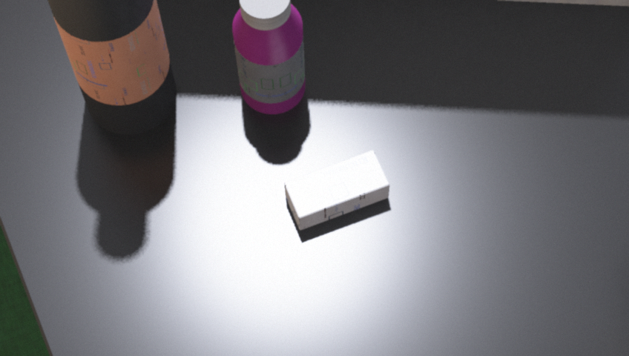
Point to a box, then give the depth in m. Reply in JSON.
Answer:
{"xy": [337, 190], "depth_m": 0.794}

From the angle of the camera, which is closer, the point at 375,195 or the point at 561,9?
the point at 375,195

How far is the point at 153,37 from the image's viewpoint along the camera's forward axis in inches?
29.93

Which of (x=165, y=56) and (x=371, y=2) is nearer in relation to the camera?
(x=165, y=56)

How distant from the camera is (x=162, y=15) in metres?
0.875

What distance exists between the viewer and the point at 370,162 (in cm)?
80.2

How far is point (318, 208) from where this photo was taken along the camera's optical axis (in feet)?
2.588

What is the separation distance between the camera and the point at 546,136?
0.830 meters

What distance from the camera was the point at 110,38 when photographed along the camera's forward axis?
28.74 inches

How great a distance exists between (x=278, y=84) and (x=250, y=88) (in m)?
0.022

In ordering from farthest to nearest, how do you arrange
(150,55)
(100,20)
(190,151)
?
(190,151)
(150,55)
(100,20)

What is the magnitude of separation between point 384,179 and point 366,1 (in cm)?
14.5

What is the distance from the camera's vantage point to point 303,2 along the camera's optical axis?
2.879 feet

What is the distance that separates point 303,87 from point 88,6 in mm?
180

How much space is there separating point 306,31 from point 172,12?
0.093 meters

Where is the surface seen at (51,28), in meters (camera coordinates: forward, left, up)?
(0.872, 0.178, 0.101)

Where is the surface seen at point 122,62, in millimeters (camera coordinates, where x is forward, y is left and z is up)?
(756, 113, 68)

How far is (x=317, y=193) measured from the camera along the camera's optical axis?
0.793m
